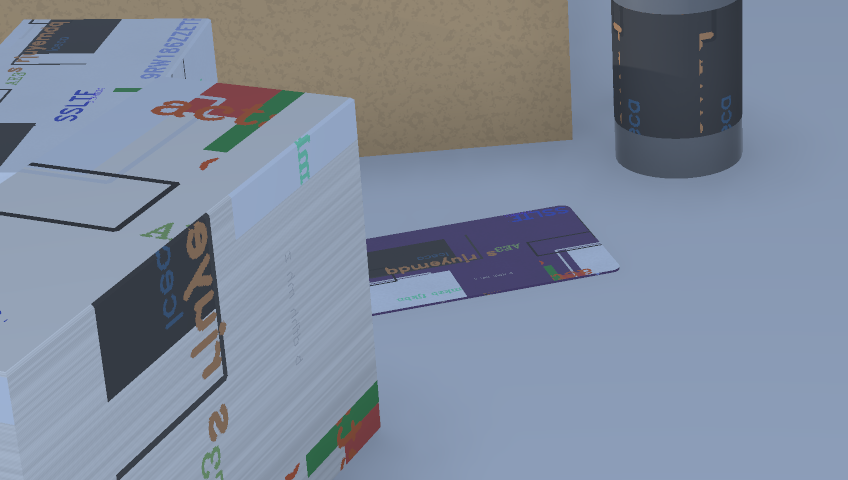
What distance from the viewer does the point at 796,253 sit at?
2.282 feet

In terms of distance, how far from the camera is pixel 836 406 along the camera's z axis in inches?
23.87

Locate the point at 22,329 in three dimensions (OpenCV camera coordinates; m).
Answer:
(-0.084, 0.019, 0.458)

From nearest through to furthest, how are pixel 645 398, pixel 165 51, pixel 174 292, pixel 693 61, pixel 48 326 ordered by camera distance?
pixel 48 326 → pixel 174 292 → pixel 645 398 → pixel 165 51 → pixel 693 61

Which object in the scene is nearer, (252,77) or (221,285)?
(221,285)

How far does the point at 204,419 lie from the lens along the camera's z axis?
1.698 feet

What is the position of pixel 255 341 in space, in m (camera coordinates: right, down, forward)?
(-0.041, 0.025, 0.536)

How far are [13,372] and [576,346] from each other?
243 millimetres

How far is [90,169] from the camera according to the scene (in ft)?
1.755

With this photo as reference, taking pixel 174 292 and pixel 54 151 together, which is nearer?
pixel 174 292

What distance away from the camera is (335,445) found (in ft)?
1.919

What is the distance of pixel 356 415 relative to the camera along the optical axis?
0.595 metres

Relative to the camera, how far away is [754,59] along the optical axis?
854mm

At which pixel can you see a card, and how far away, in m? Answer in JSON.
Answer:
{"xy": [482, 258], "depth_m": 0.705}

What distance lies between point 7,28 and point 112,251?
291mm

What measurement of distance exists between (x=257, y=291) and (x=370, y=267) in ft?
0.564

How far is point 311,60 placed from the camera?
2.537 feet

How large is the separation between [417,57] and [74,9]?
12.2 cm
